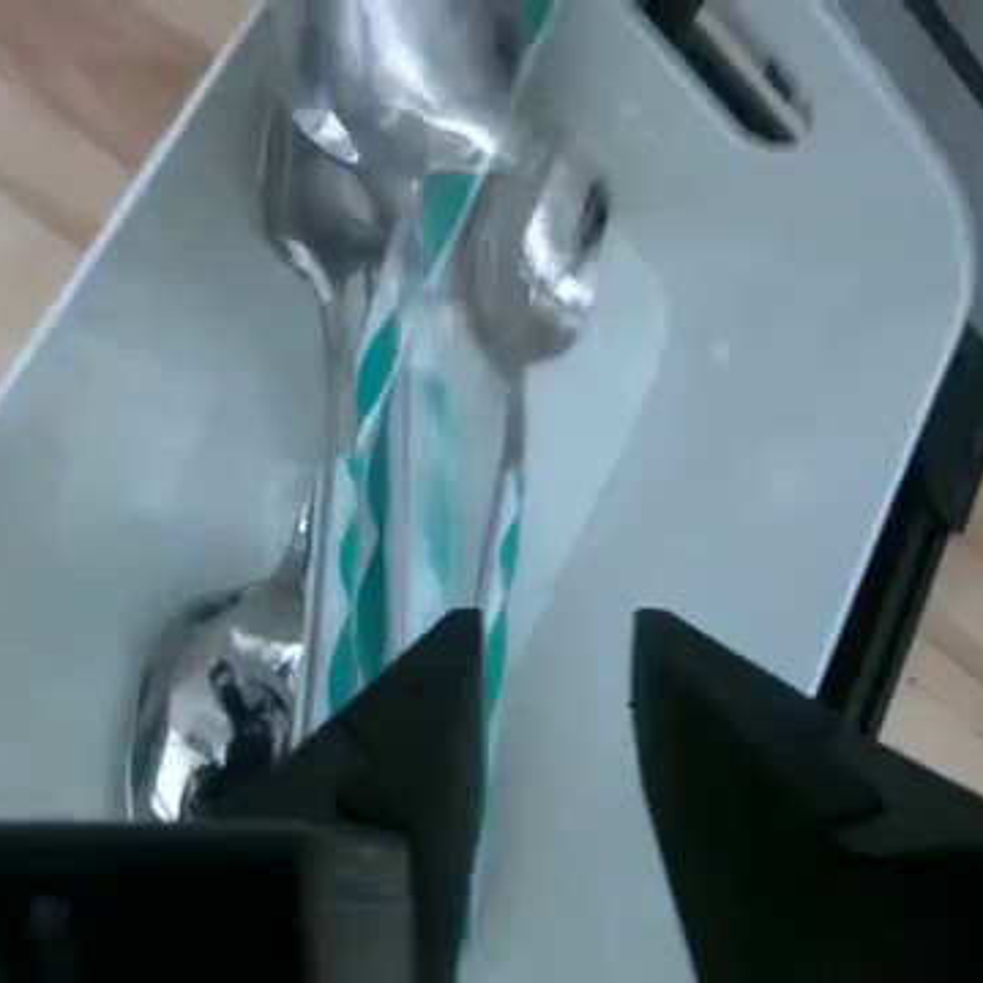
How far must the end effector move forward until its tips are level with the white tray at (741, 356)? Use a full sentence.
The remaining forward travel before the fingers are even with the white tray at (741, 356) is 4.1 in.
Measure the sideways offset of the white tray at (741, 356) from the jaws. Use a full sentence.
Taken left-right from the claw, the white tray at (741, 356) is located 1.9 in to the right.
